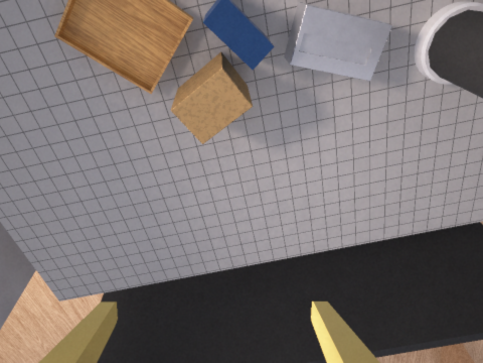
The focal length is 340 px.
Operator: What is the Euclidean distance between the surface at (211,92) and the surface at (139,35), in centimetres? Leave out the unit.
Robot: 12.0
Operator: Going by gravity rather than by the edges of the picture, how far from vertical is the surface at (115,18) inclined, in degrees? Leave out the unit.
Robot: 90
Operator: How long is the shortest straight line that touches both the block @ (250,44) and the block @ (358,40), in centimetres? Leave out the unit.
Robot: 2.7
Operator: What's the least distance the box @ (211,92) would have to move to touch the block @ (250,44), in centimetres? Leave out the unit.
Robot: 1.7
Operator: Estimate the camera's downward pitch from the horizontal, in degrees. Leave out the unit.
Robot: 58
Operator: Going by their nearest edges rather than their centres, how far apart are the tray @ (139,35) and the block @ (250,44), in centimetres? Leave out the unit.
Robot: 1.3
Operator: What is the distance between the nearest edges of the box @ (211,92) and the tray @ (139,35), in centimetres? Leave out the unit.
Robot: 2.4
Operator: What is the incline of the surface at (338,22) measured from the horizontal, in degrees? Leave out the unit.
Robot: 0
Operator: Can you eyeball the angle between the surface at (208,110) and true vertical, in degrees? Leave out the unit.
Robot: 90
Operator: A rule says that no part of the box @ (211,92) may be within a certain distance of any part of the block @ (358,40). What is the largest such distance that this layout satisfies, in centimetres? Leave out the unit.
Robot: 5.5
